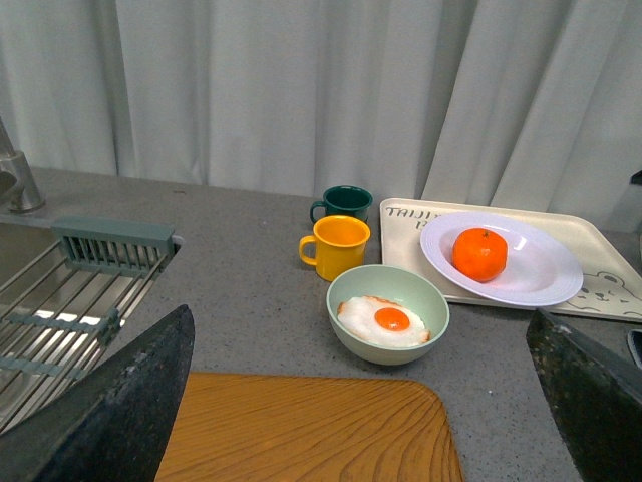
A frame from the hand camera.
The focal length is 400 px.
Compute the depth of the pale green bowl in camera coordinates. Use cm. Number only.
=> 39.1
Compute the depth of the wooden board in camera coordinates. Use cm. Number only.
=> 34.8
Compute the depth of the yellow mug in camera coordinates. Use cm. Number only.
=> 51.0
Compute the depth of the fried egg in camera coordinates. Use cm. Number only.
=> 45.5
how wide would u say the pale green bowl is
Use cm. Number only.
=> 12.7
